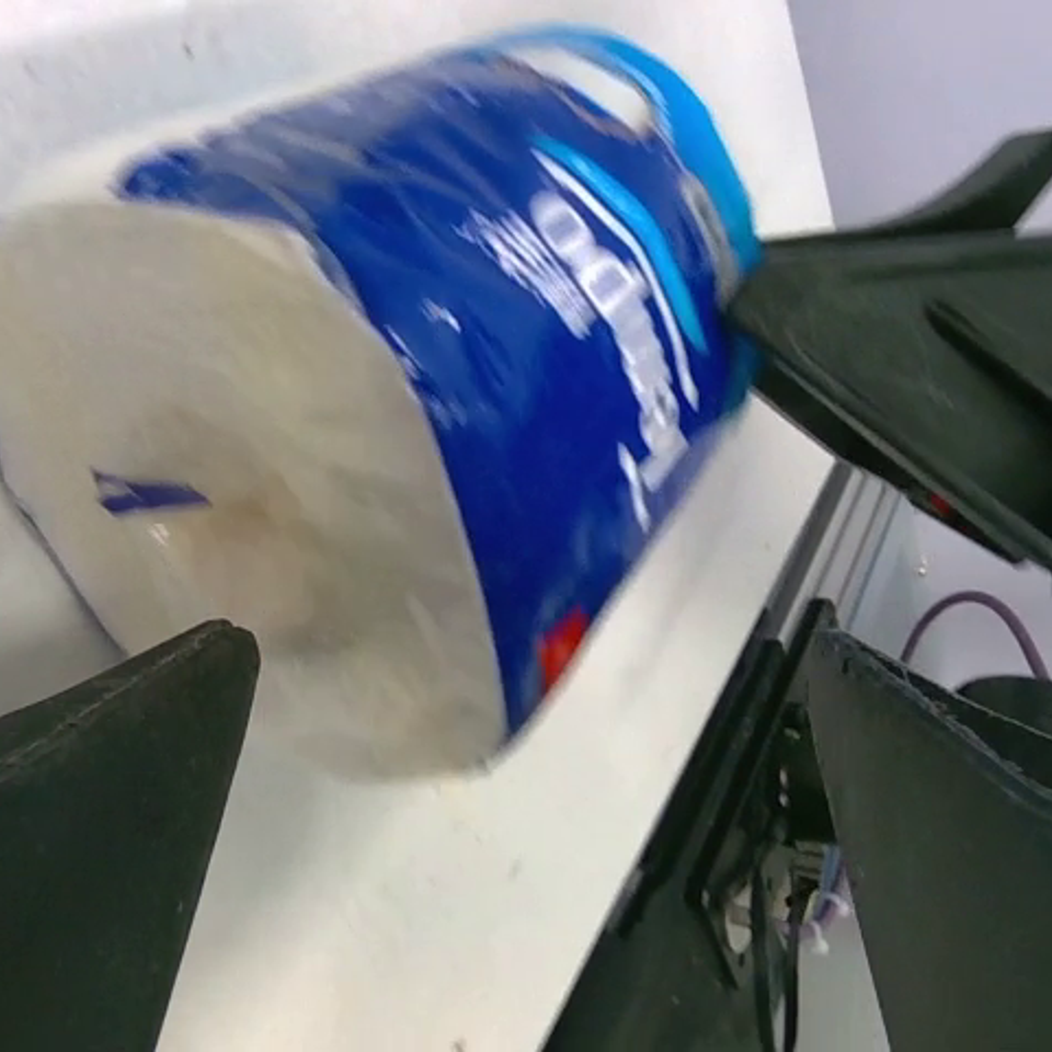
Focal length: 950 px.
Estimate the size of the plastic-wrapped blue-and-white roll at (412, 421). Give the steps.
True span ≈ 12.6 cm
Opposite edges: (33, 520), (731, 339)
Span in the image = √((731 - 33)² + (520 - 339)²) = 721 px
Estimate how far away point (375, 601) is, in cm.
13.4
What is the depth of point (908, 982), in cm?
10.6
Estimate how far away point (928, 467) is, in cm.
16.9
